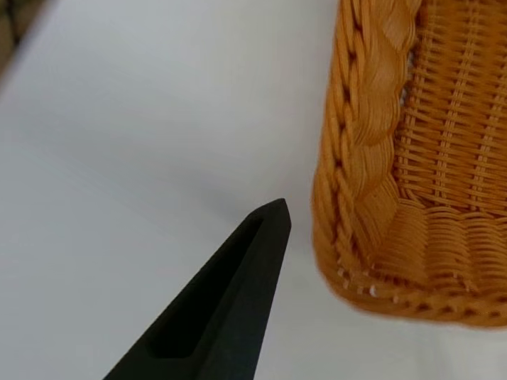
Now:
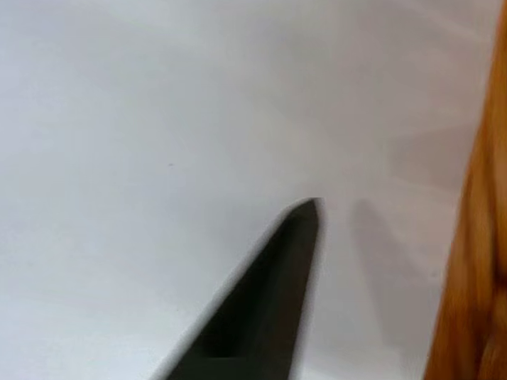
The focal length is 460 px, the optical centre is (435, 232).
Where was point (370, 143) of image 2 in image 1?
[314, 79]
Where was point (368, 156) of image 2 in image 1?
[313, 88]
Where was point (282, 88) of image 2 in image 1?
[263, 42]
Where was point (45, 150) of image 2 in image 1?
[117, 70]
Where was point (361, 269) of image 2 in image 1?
[306, 169]
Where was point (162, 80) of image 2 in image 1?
[195, 33]
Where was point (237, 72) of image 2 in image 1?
[239, 31]
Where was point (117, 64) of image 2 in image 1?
[171, 22]
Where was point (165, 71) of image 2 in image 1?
[197, 28]
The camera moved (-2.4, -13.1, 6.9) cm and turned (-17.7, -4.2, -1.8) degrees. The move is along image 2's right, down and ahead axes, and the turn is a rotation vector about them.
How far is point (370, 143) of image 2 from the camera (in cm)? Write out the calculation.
Match in image 1: (314, 79)
Lens distortion: small
With the camera's turn undone = (314, 79) rotated by (17.7, 4.2, 1.8) degrees = (340, -103)
Parallax in y = -103 − 143 = -246 px
Pixels from centre = -103 − 232 = -335 px
Depth = (focal length × move down − pixels from centre × move ahead) / parallax = (460 × (-13.1) − (-335) × 6.9) / (-246) = (-6026 − (-2311.5)) / (-246) = -3714.5 / (-246) = 15.1 cm
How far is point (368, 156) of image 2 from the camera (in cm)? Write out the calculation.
Match in image 1: (313, 88)
Lens distortion: small
With the camera's turn undone = (313, 88) rotated by (17.7, 4.2, 1.8) degrees = (339, -91)
Parallax in y = -91 − 156 = -247 px
Pixels from centre = -91 − 232 = -323 px
Depth = (focal length × move down − pixels from centre × move ahead) / parallax = (460 × (-13.1) − (-323) × 6.9) / (-247) = (-6026 − (-2228.7)) / (-247) = -3797.3 / (-247) = 15.4 cm
